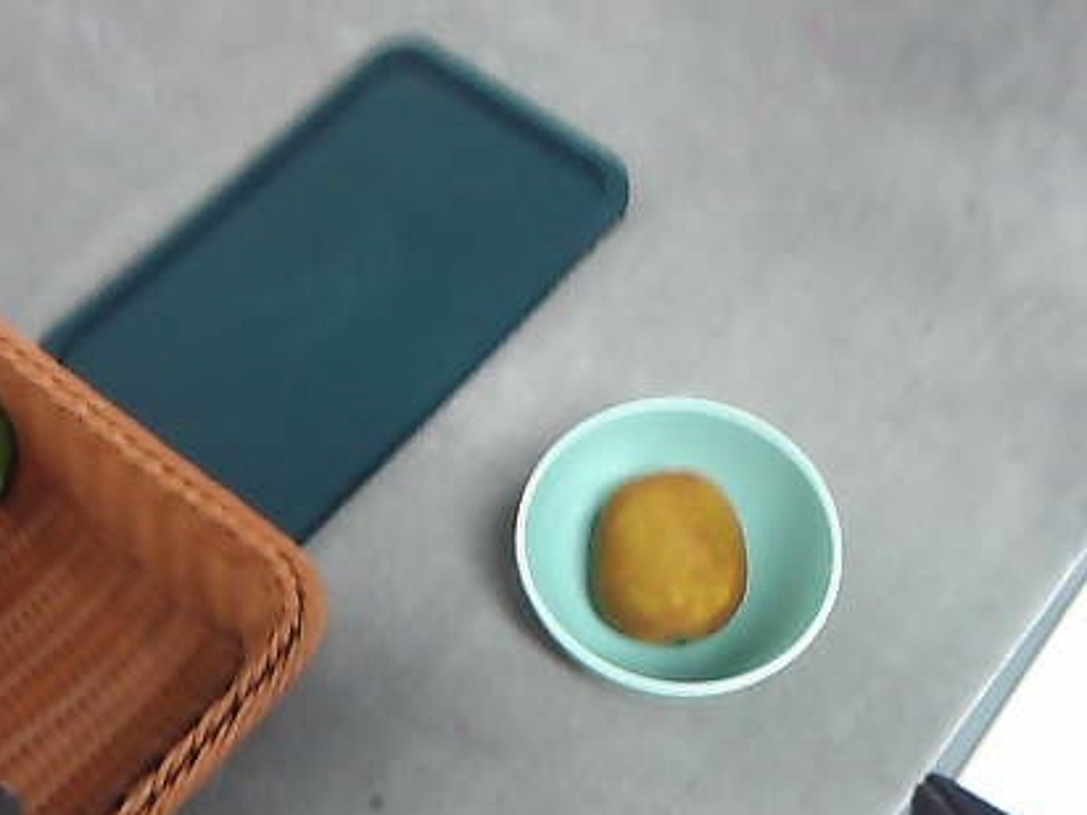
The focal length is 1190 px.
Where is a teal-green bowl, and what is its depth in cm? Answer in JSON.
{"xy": [674, 433], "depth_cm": 48.9}
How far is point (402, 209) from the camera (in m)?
0.585
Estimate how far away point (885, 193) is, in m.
0.580
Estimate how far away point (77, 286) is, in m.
0.578
